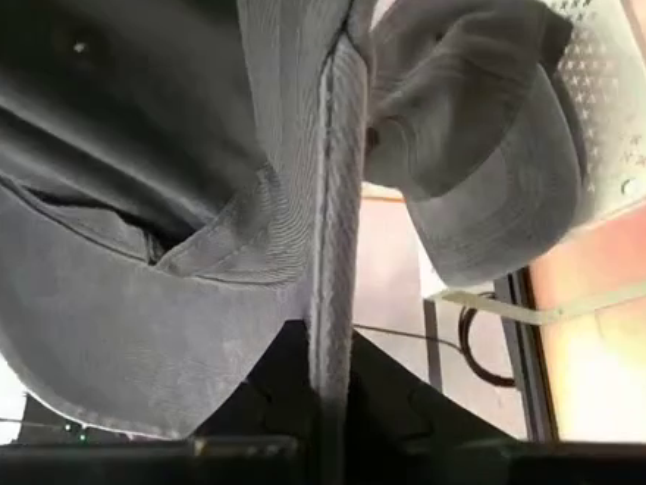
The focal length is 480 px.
The camera is separated from the hat @ (135, 235) by 0.171 m.
The camera is separated from point (338, 249) by 0.071 m.
The camera is separated from point (394, 400) by 0.070 m.
The camera is separated from point (351, 152) by 0.070 m.
